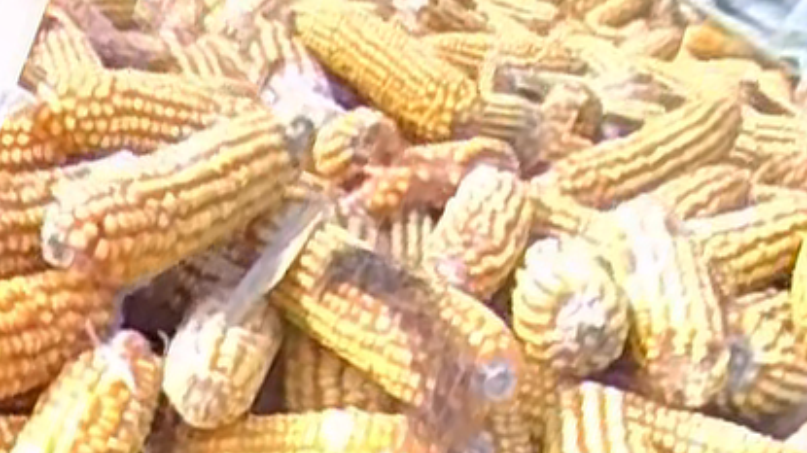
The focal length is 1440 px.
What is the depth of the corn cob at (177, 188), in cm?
63.9
